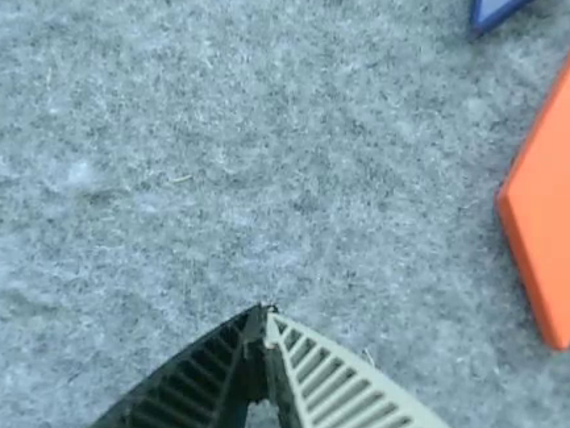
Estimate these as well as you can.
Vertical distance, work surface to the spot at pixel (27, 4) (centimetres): 0.0
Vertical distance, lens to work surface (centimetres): 13.4
